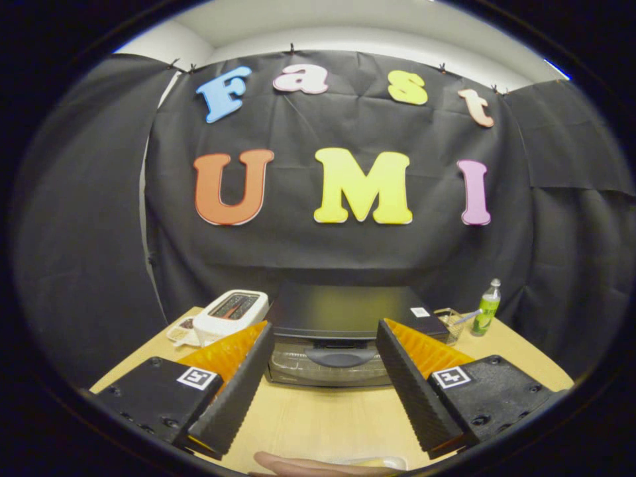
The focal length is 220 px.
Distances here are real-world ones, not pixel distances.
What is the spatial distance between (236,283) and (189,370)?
69.7 centimetres

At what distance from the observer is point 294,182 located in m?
0.721

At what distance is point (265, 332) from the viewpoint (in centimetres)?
12.7

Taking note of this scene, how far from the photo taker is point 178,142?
0.685m

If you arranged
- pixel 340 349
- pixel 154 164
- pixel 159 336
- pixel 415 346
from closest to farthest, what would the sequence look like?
pixel 415 346, pixel 340 349, pixel 159 336, pixel 154 164

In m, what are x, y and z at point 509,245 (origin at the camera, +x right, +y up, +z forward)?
(0.867, -0.023, 0.694)

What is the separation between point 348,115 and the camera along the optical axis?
2.383 ft

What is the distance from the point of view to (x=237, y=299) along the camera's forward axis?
0.480 m

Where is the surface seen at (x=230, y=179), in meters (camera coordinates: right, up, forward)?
(-0.316, 0.247, 0.712)

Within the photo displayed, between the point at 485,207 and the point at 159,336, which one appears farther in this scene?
the point at 485,207

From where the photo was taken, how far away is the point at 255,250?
0.707 metres

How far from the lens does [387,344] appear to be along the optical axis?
0.377 ft

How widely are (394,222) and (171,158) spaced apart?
0.925 meters

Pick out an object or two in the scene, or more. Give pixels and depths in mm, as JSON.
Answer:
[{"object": "closed toaster oven", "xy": [335, 334], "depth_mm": 301}]

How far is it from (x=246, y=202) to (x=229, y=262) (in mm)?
242

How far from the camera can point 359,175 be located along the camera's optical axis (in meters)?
0.729

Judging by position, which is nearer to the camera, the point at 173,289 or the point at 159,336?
the point at 159,336

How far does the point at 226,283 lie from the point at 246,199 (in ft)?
1.145
